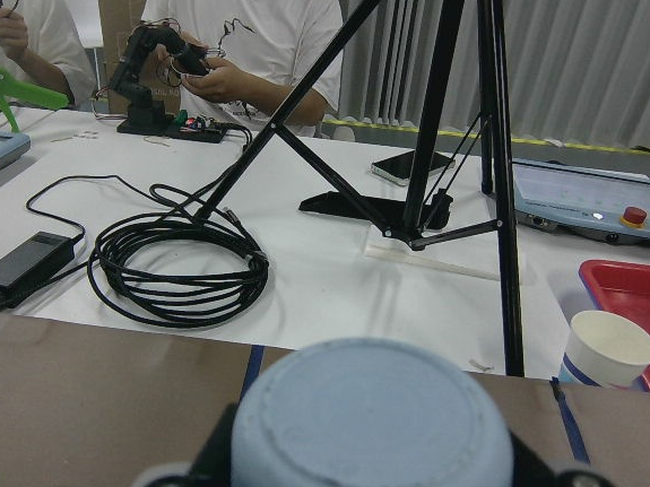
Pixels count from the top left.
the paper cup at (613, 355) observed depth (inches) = 18
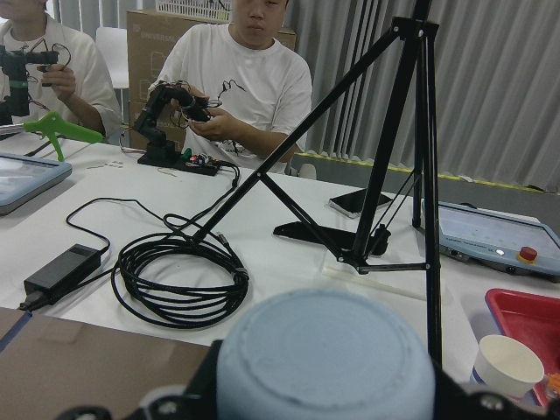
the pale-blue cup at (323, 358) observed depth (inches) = 4
